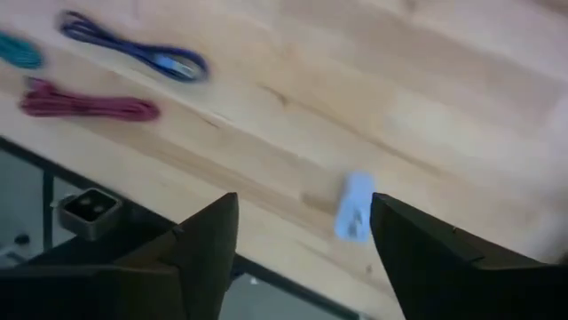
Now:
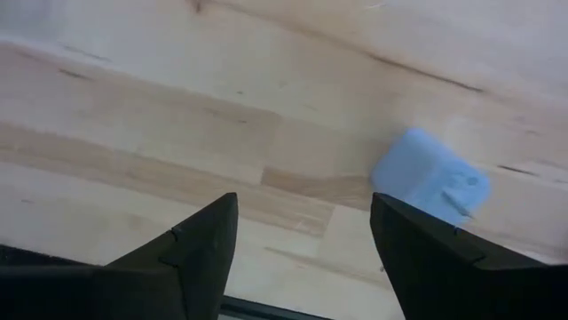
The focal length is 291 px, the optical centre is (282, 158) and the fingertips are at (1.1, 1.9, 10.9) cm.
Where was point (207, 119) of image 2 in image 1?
[276, 158]
